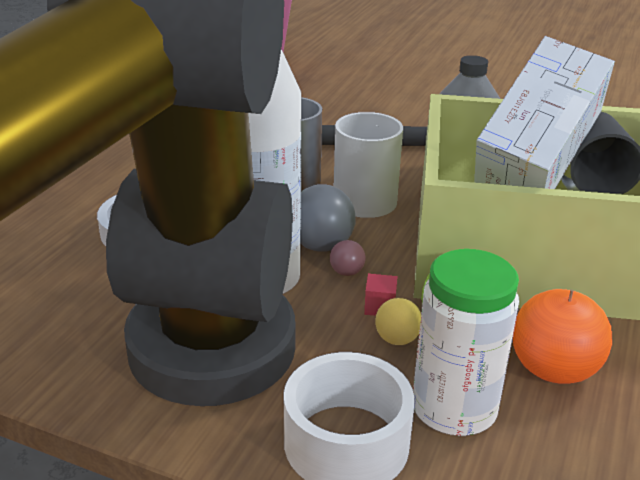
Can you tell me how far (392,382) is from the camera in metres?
0.594

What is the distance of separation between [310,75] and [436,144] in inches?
19.80

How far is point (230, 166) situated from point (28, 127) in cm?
15.7

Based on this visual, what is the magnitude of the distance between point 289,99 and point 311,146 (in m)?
0.219

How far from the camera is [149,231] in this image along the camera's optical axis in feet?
1.900

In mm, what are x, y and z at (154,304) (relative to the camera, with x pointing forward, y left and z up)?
(619, 126, -49)

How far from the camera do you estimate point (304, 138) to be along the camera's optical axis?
34.13 inches

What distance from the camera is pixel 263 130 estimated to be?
65.7cm

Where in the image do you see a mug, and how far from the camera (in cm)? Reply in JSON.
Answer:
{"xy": [368, 161], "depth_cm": 83.5}

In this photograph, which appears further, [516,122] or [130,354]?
[516,122]

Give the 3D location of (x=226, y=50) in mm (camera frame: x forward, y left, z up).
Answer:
(453, 52, 106)

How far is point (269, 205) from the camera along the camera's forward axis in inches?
22.75

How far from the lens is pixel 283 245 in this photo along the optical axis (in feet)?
2.090

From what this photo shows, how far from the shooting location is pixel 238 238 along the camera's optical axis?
0.570m

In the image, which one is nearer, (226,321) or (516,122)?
(226,321)

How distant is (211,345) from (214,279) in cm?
7.7

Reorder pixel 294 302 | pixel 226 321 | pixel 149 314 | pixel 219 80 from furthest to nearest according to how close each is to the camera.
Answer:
pixel 294 302, pixel 149 314, pixel 226 321, pixel 219 80

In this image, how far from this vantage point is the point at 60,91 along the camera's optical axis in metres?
0.425
